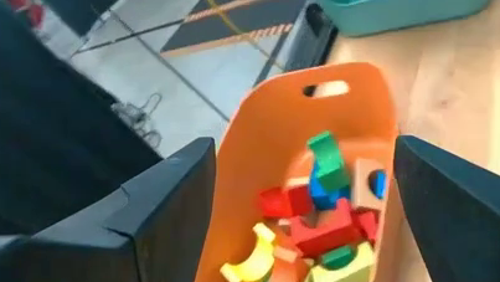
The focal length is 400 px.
Input: Splitting the photo into two halves along a vertical line through the gripper, is the small green block at (336,259) missing from the right or left part?
Output: left
Input: If a horizontal line sweeps down the photo from its top edge, which would it touch first, the small green block at (336,259) or the blue block at (323,198)?
Output: the blue block
